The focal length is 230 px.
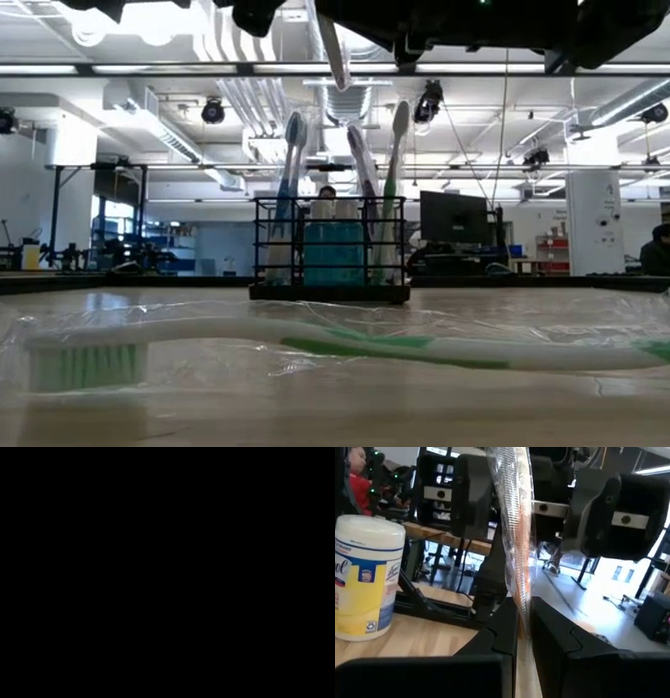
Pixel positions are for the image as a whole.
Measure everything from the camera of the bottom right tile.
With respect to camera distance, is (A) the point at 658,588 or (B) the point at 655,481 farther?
(A) the point at 658,588

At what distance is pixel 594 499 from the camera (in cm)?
15.1

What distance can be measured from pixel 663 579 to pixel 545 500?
4100mm

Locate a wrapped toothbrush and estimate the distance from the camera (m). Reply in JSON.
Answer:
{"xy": [515, 530], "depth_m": 0.100}

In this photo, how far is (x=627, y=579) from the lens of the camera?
15.757ft

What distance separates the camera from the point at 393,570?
15.77 inches

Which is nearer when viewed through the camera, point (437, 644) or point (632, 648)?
point (437, 644)

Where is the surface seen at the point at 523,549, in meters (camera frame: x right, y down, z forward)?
(0.009, -0.010, 0.100)

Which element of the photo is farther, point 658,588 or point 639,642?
point 658,588

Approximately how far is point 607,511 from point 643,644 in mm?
3100

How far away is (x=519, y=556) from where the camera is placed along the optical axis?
0.100 m

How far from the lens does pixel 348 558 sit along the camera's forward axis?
356 millimetres

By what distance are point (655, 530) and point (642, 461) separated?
5.124 metres

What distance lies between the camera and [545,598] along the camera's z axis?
3118 millimetres

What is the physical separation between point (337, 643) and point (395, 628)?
104 millimetres

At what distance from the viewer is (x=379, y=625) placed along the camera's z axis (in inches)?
16.60

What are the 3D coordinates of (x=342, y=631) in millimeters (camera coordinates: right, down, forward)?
(-278, 102, 394)

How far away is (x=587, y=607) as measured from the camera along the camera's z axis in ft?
10.697
